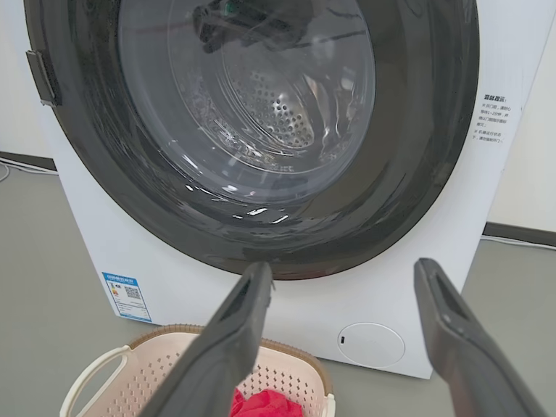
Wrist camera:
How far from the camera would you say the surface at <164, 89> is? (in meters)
Around 0.474m
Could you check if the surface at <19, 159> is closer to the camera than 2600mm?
Yes
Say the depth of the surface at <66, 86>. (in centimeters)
Around 45.8cm
